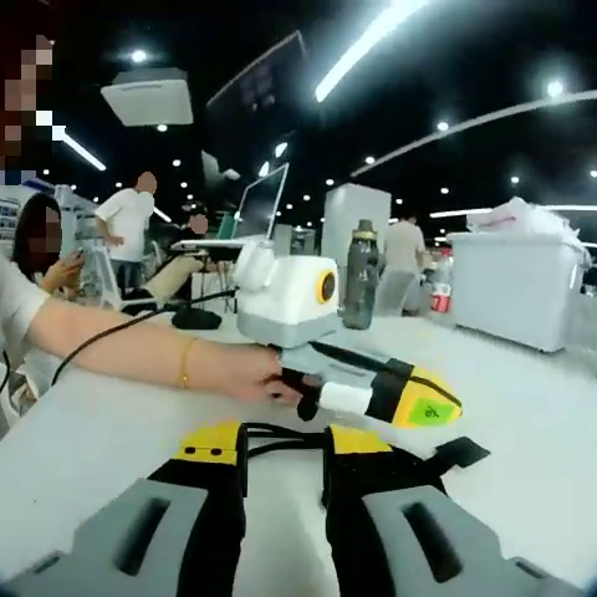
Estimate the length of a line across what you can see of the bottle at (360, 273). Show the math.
Physical size ≈ 7.1 cm
Endpoints: (347, 273), (378, 275)
Apparent size = √((378 - 347)² + (275 - 273)²) = 31 px
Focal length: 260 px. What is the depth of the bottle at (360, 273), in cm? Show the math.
Depth = focal length · physical size / apparent size = 260 · 7.1 / 31 = 59.5 cm
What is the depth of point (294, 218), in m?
5.669
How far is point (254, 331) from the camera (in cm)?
19.5
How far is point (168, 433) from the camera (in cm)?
16.6
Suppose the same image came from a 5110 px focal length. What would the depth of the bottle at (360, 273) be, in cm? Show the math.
Depth = focal length · physical size / apparent size = 5110 · 7.1 / 31 = 1170.4 cm
